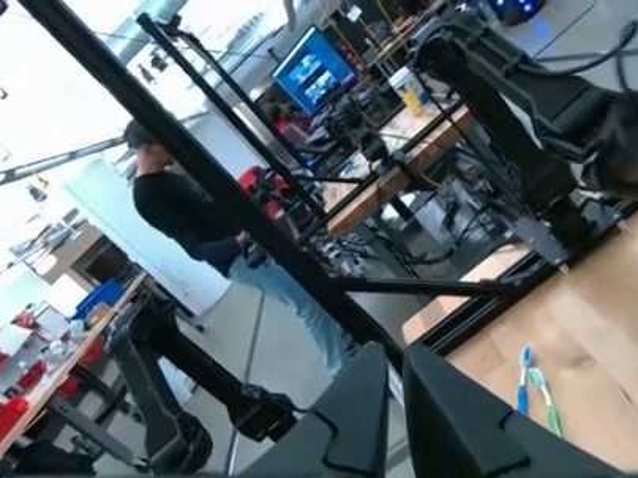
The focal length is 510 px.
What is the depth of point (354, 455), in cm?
6.2
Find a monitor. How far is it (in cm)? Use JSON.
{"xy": [319, 67], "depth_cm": 334.4}
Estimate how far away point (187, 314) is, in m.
6.274
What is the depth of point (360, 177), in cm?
216.9
